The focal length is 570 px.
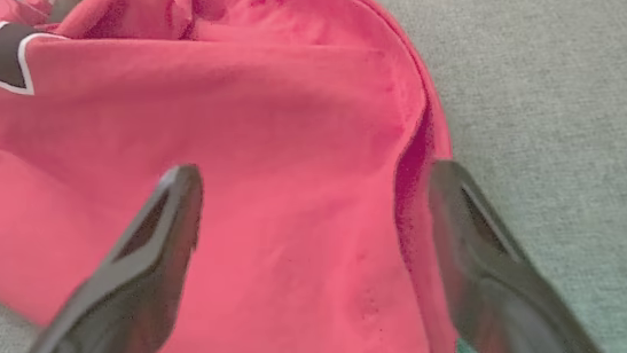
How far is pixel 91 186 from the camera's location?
19.1cm

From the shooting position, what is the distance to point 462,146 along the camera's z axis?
7.12 inches

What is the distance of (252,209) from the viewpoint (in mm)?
176

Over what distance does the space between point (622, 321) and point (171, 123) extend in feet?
0.46

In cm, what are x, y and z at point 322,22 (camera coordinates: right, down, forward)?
(0.4, -6.3, 22.8)

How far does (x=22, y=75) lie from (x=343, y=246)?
119mm

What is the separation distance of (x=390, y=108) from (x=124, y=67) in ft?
0.28

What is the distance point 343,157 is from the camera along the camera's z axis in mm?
179

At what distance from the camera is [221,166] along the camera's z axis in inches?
7.32

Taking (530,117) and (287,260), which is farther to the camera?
(530,117)

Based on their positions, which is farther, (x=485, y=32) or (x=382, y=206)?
(x=485, y=32)

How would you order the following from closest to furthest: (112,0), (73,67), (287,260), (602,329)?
(602,329) → (287,260) → (73,67) → (112,0)

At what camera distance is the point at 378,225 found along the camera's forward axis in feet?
0.52

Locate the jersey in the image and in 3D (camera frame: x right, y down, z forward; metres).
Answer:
(123,114), at (-0.063, -0.021, 0.186)

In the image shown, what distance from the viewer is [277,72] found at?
181 millimetres

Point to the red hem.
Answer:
[329,320]

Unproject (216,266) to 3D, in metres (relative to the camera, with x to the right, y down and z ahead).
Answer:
(-0.028, 0.025, 0.163)

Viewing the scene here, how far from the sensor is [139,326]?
80 mm
